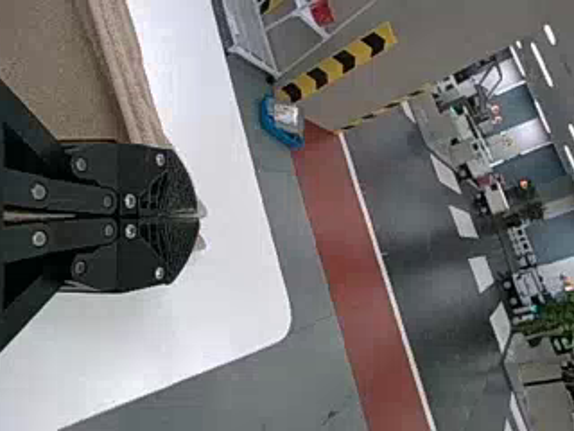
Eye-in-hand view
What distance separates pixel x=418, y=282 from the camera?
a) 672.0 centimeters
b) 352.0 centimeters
b)

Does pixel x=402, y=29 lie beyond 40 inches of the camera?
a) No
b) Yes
b)

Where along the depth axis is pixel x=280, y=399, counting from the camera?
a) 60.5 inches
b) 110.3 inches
a)

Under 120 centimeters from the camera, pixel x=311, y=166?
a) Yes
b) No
b)

